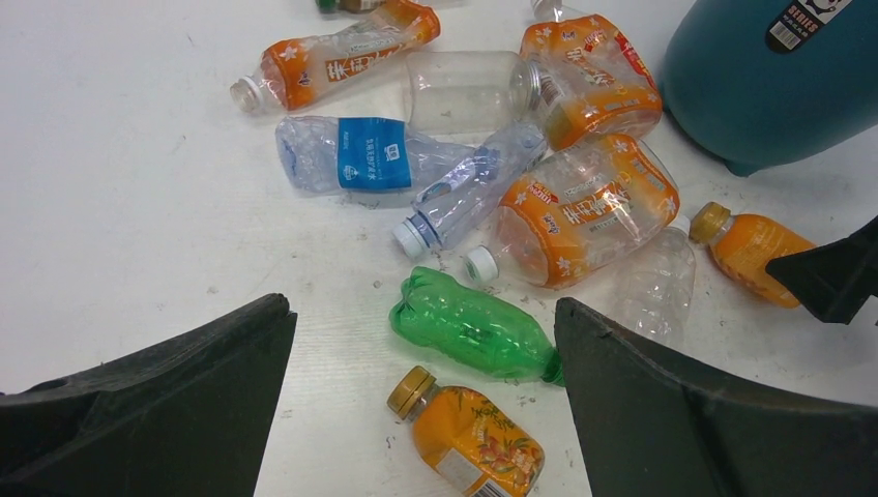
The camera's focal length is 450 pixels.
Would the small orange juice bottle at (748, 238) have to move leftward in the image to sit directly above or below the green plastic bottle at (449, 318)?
Yes.
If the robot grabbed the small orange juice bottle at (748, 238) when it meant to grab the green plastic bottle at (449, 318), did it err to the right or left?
Right.
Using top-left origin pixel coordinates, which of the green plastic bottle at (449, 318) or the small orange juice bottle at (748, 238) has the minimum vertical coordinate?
The small orange juice bottle.
